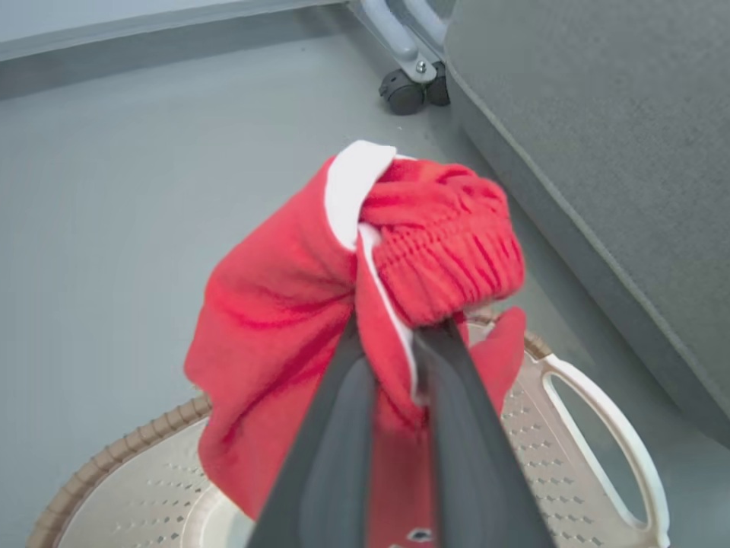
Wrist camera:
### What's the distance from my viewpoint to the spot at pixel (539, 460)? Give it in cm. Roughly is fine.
27

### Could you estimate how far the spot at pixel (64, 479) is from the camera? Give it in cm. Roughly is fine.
31

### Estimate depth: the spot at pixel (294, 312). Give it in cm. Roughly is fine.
10

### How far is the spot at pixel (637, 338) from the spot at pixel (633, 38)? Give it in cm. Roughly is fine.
26

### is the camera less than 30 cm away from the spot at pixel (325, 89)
No

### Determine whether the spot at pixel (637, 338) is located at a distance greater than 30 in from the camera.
No

